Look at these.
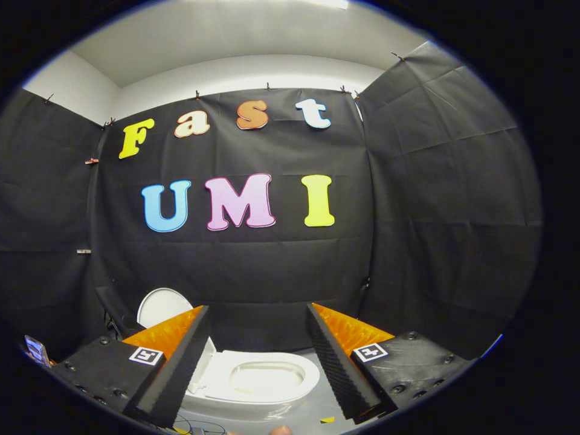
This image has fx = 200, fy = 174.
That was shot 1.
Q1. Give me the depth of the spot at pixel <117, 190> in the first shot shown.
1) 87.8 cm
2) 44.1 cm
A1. 1

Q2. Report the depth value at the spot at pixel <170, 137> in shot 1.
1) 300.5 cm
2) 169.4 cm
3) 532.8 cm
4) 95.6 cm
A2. 4

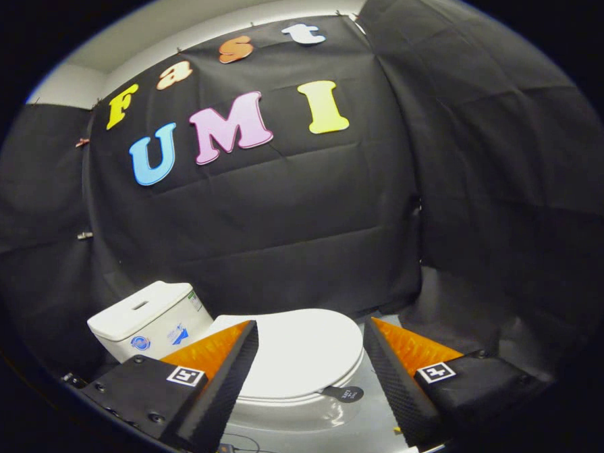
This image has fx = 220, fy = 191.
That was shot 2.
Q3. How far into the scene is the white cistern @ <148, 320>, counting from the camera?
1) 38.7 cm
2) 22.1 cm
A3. 1

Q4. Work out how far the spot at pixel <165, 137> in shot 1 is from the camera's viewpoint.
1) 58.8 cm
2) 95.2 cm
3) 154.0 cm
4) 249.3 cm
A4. 2

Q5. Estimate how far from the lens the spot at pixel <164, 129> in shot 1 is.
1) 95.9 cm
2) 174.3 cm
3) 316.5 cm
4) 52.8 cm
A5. 1

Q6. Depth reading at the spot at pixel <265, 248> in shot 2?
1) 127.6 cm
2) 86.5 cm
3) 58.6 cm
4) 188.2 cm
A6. 2

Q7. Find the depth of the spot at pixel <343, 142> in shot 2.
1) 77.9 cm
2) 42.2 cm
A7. 1

